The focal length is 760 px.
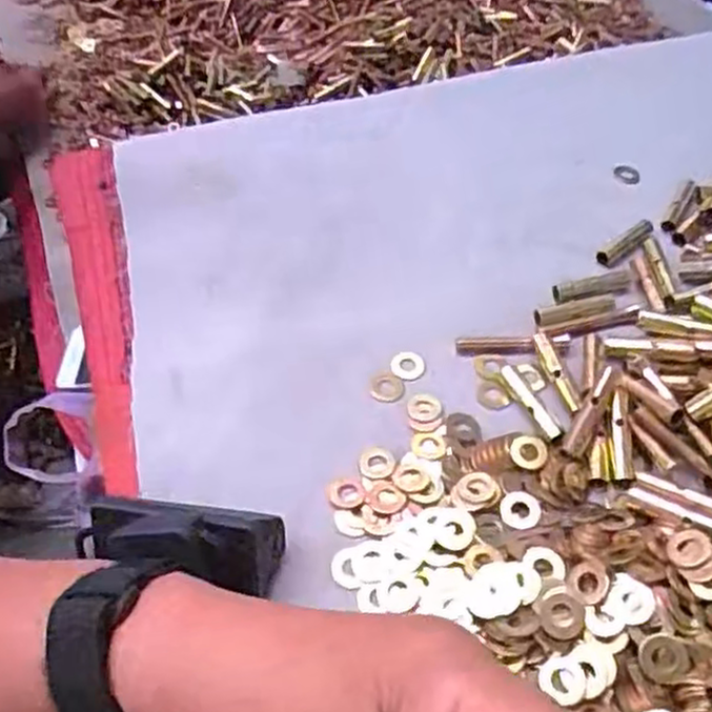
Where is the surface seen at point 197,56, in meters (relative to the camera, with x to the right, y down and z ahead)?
(-0.185, -0.355, 0.921)

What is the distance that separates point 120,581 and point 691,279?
319 mm

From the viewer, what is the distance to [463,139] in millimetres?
469

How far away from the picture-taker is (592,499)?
0.322 m

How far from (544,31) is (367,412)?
735 millimetres

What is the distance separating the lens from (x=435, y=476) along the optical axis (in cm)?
33.0

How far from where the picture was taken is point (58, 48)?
960 mm

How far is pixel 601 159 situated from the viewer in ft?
1.567

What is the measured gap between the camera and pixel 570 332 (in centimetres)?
38.1

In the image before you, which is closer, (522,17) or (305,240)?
(305,240)

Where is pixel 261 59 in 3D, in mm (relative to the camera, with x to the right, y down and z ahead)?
(-106, -339, 883)

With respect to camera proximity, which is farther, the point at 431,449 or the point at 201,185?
the point at 201,185

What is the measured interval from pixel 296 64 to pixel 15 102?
294 millimetres

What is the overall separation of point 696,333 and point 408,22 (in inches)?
23.08

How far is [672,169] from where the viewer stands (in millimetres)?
474

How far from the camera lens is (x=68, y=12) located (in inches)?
40.49

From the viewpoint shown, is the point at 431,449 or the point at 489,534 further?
the point at 431,449

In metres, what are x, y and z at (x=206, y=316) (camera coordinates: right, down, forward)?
(-0.075, -0.020, 0.393)

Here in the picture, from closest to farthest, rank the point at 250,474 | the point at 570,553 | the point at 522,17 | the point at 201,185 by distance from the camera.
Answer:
the point at 570,553 → the point at 250,474 → the point at 201,185 → the point at 522,17

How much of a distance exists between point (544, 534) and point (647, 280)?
170 mm

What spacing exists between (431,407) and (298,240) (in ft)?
0.412

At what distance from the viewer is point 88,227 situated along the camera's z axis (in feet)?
1.461

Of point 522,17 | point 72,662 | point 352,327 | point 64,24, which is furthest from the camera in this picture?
point 64,24
